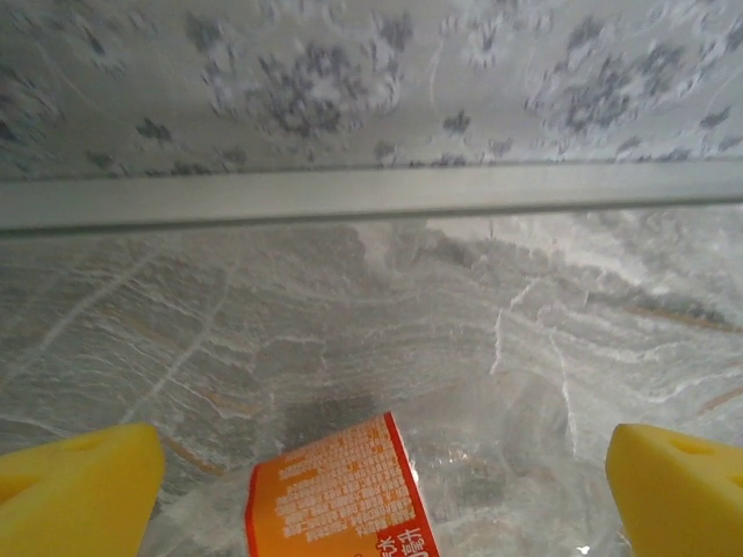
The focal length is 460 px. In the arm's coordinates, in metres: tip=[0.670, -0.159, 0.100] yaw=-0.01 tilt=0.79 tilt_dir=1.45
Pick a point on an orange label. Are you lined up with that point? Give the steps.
Orange label: at (337, 498)
Going straight down, the gripper lands at: (373, 448)
Offset right in the picture ≈ -0.009 m
Offset up in the picture ≈ -0.011 m
Picture right, in the arm's axes = (cos(yaw), sin(yaw)) = (cos(-0.01), sin(-0.01)) = (1.000, -0.010)
Picture up, in the arm's axes = (-sin(yaw), cos(yaw)) = (0.010, 1.000)
Move = offset right × picture right + offset up × picture up = -0.009 × (1.000, -0.010) + (-0.011) × (0.010, 1.000) = (-0.009, -0.011) m
Target = tip + move = (0.670, -0.159) + (-0.009, -0.011) = (0.661, -0.170) m
Distance to move = √((-0.009)² + (-0.011)²) = 0.014 m
Lined up (within 0.02 m)? 0.014 < 0.02, so yes
